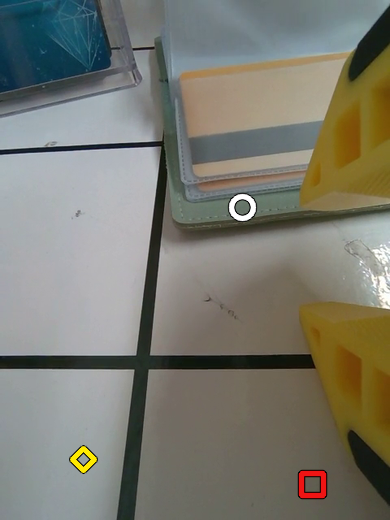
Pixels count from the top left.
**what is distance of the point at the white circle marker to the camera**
11.5 cm

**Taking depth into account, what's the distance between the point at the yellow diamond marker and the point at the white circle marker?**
8.9 cm

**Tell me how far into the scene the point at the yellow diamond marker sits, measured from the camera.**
7.8 cm

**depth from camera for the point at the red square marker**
7.2 cm

